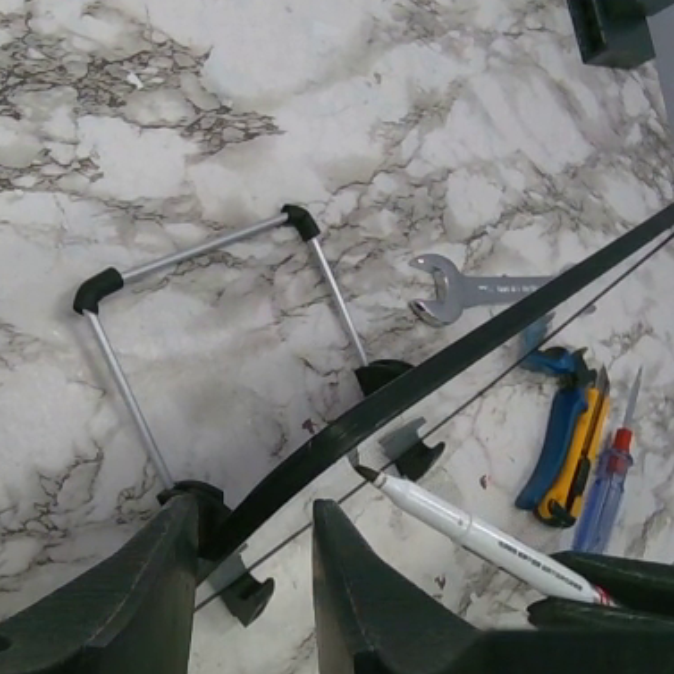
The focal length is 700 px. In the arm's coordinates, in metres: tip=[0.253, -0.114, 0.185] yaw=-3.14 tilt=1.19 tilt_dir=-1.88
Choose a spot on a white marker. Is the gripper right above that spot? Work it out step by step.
White marker: at (505, 551)
Spot straight below the gripper: (14, 542)
Offset right in the image ≈ 0.082 m
Offset up in the image ≈ -0.007 m
Image right, in the arm's axes = (cos(yaw), sin(yaw)) = (cos(-3.14), sin(-3.14)) = (-1.000, -0.002)
Image up, in the arm's axes = (-sin(yaw), cos(yaw)) = (0.002, -1.000)
Move = offset right × image right + offset up × image up = 0.082 × (-1.000, -0.002) + (-0.007) × (0.002, -1.000) = (-0.082, 0.007) m
Target = tip + move = (0.253, -0.114) + (-0.082, 0.007) = (0.171, -0.107) m
Distance to move = √((-0.082)² + 0.007²) = 0.082 m
Lined up (within 0.02 m)? 0.082 ≥ 0.02, so no
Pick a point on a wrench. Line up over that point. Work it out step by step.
Wrench: at (462, 292)
Spot straight below the gripper: (14, 542)
Offset right in the image ≈ 0.279 m
Offset up in the image ≈ 0.174 m
Image right, in the arm's axes = (cos(yaw), sin(yaw)) = (cos(-3.14), sin(-3.14)) = (-1.000, -0.002)
Image up, in the arm's axes = (-sin(yaw), cos(yaw)) = (0.002, -1.000)
Move = offset right × image right + offset up × image up = 0.279 × (-1.000, -0.002) + 0.174 × (0.002, -1.000) = (-0.279, -0.175) m
Target = tip + move = (0.253, -0.114) + (-0.279, -0.175) = (-0.026, -0.289) m
Distance to move = √((-0.279)² + (-0.175)²) = 0.329 m
Lined up before moving (within 0.02 m)? 0.329 ≥ 0.02, so no
